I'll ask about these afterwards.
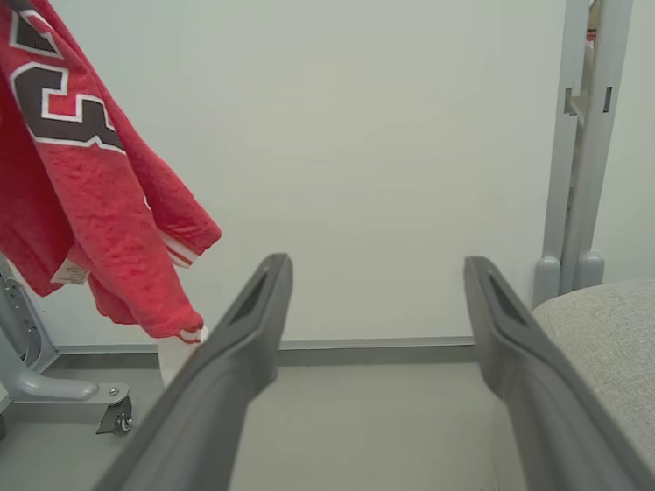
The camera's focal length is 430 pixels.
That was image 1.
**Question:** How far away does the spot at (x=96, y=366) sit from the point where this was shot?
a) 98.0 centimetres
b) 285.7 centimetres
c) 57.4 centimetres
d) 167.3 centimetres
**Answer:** a

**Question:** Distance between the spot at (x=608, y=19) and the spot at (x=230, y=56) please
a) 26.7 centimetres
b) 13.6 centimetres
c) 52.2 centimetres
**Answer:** c

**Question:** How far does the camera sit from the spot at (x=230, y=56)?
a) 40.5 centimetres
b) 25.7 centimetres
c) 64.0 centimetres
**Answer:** c

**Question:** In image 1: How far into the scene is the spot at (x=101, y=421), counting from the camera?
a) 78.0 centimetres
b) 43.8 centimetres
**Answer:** a

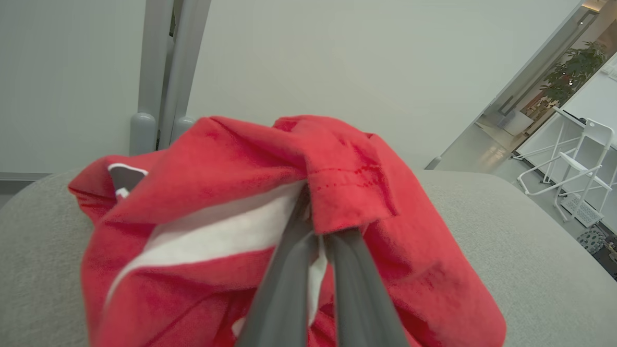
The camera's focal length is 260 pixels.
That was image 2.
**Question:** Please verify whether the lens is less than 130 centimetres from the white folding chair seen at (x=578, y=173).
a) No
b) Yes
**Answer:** a

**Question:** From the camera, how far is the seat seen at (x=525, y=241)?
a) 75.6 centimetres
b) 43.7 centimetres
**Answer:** b

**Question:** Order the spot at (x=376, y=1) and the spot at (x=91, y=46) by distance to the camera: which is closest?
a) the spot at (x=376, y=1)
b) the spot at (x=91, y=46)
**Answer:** b

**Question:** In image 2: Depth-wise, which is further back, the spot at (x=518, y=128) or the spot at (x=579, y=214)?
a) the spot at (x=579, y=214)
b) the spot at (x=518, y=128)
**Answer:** b

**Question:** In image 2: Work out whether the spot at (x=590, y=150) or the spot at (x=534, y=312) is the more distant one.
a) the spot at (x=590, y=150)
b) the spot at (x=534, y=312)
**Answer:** a

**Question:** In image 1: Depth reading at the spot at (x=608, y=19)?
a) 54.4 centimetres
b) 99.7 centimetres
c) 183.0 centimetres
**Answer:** a

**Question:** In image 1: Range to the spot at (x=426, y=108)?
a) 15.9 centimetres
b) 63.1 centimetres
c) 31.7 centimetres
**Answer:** b

